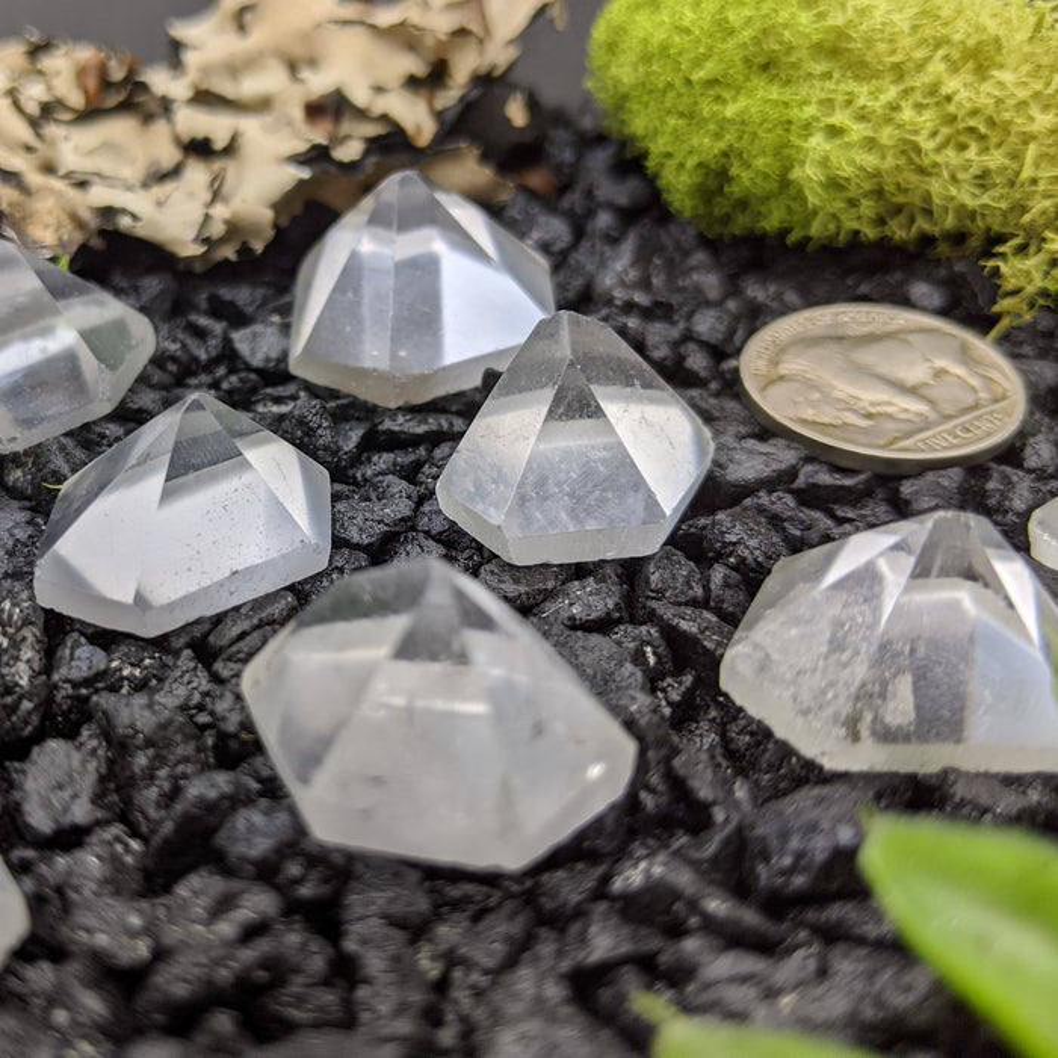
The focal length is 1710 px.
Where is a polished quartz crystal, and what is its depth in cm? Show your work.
Pixel: (433, 723)
Edge pixels: (260, 653), (617, 795)
Apparent size = sqrt((617 - 260)**2 + (795 - 653)**2) = 384 px
Real size ~ 2.0 cm
Depth = focal length * real size / apparent size = 1710 * 2.0 / 384 = 8.9 cm
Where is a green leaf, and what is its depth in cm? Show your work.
Pixel: (729, 1037)
Edge pixels: (632, 1004), (871, 1055)
Apparent size = sqrt((871 - 632)**2 + (1055 - 1004)**2) = 244 px
Real size ~ 1.2 cm
Depth = focal length * real size / apparent size = 1710 * 1.2 / 244 = 8.4 cm
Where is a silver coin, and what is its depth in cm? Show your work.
Pixel: (881, 387)
Edge pixels: (739, 363), (1027, 408)
Apparent size = sqrt((1027 - 739)**2 + (408 - 363)**2) = 291 px
Real size ~ 2.2 cm
Depth = focal length * real size / apparent size = 1710 * 2.2 / 291 = 12.9 cm
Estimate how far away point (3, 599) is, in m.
0.107
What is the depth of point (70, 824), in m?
0.098
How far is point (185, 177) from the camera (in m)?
0.140
